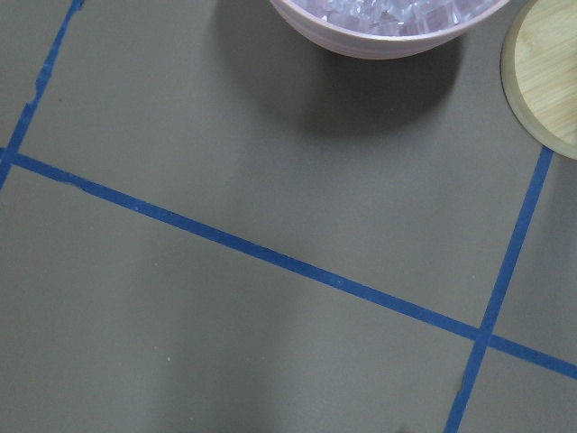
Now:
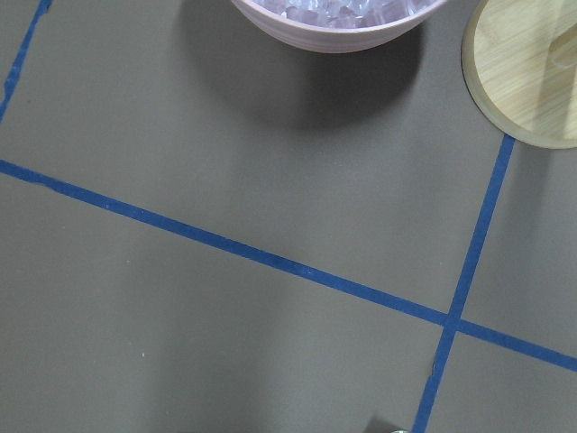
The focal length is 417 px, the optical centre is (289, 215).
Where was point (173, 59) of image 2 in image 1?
[206, 61]
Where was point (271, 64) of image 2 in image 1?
[305, 68]
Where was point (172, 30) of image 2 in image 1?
[206, 30]
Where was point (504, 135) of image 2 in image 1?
[542, 148]
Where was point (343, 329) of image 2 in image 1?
[372, 341]
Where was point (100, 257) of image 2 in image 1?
[128, 259]
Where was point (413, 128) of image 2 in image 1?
[448, 137]
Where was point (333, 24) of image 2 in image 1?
[375, 31]
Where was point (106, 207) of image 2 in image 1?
[135, 208]
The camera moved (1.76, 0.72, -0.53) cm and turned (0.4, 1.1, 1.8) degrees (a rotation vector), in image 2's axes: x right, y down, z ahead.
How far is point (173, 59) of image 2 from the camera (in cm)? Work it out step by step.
Same point in image 1: (206, 61)
Lens distortion: small
Without the rotation = (206, 61) rotated by (-0.4, -1.1, -1.8) degrees = (193, 66)
Disparity in x = 193 − 173 = 20 px
Pixels from centre = 193 − 289 = -96 px
Depth = (focal length × move right − pixels from centre × move ahead) / disparity = (417 × 1.76 − (-96) × (-0.53)) / 20 = (733.92 − 50.88) / 20 = 683.04 / 20 = 34.2 cm
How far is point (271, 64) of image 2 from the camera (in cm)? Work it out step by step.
Same point in image 1: (305, 68)
Lens distortion: small
Without the rotation = (305, 68) rotated by (-0.4, -1.1, -1.8) degrees = (292, 71)
Disparity in x = 292 − 271 = 21 px
Pixels from centre = 292 − 289 = 3 px
Depth = (focal length × move right − pixels from centre × move ahead) / disparity = (417 × 1.76 − 3 × (-0.53)) / 21 = (733.92 − (-1.59)) / 21 = 735.51 / 21 = 35.0 cm
